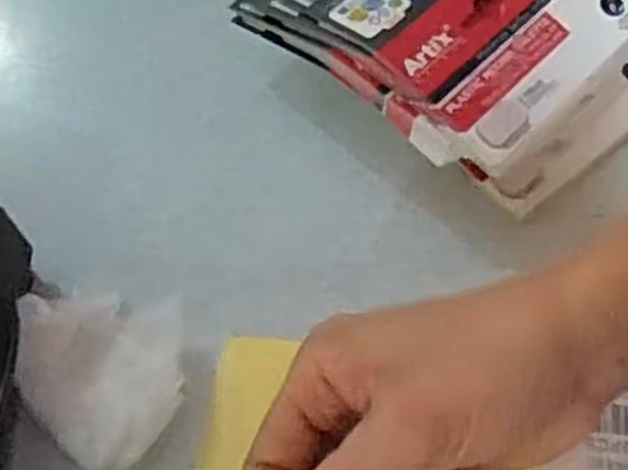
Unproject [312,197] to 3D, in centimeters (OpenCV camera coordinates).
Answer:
(0.0, -1.6, 38.0)

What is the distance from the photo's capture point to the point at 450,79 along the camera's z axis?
0.340 m

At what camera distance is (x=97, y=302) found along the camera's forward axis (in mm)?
363

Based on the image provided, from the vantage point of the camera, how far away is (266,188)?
0.383m

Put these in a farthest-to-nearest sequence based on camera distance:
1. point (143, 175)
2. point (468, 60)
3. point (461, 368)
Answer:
point (143, 175), point (468, 60), point (461, 368)

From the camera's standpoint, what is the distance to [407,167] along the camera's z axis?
1.248 feet

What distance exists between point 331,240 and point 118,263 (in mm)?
88

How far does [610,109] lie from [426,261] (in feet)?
0.349

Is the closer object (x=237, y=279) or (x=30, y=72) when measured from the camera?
(x=237, y=279)

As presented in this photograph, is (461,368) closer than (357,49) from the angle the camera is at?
Yes

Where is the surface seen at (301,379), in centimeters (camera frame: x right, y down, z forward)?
(-0.3, 4.2, 26.4)

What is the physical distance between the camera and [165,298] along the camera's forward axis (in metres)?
0.361

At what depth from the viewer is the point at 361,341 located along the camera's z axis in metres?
0.256

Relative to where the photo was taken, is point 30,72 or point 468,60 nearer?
point 468,60

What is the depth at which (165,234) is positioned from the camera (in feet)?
1.237

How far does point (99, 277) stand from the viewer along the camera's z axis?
369mm

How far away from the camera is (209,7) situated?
0.446m

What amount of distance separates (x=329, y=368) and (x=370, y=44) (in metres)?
0.147

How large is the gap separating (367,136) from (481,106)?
6.8cm

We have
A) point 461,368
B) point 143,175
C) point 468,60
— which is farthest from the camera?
point 143,175

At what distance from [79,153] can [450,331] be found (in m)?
0.223

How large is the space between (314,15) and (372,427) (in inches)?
7.57

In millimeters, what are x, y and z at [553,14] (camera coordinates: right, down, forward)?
(98, -90, 353)
